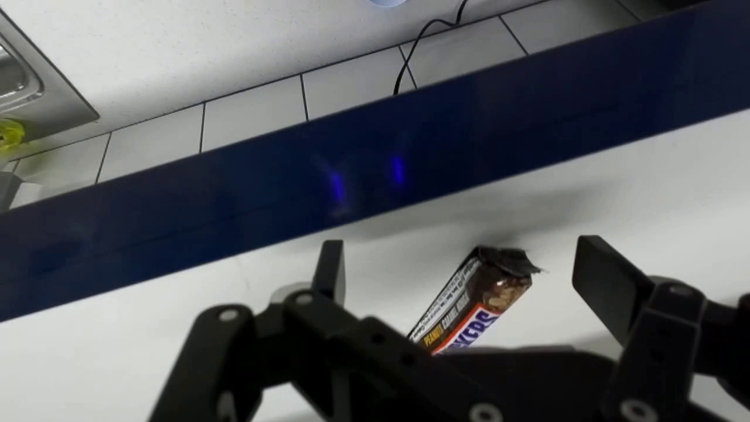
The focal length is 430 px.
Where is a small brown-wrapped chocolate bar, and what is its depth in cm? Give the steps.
Location: (490, 280)
Edges: (450, 279), (493, 322)
Size in pixels = sqrt((493 - 450)^2 + (322 - 279)^2) = 61 px
Actual size: about 3.2 cm
Distance = focal length * actual size / size in pixels = 430 * 3.2 / 61 = 22.6 cm
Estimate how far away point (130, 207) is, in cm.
21.5
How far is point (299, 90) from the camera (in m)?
0.824
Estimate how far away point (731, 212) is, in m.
0.232
